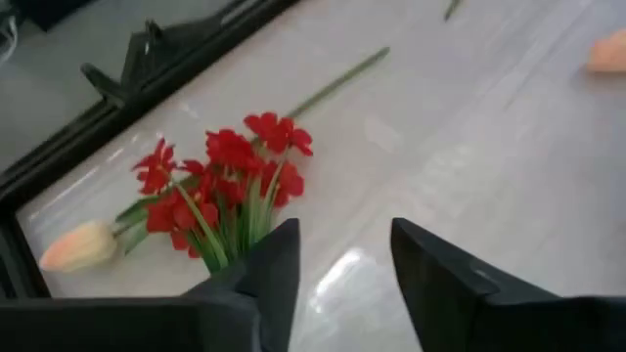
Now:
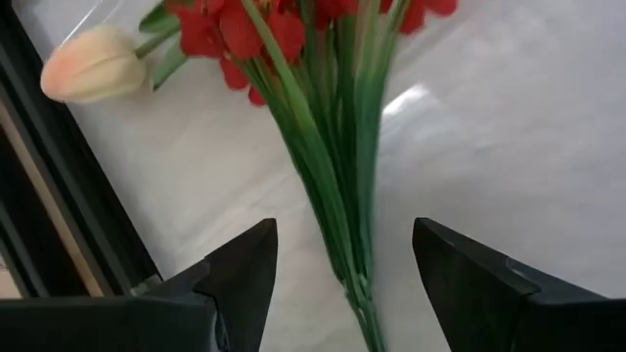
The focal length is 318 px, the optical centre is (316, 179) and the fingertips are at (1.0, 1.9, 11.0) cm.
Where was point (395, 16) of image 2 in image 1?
[270, 198]
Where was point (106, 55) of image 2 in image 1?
[94, 237]
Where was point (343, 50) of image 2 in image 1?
[242, 218]
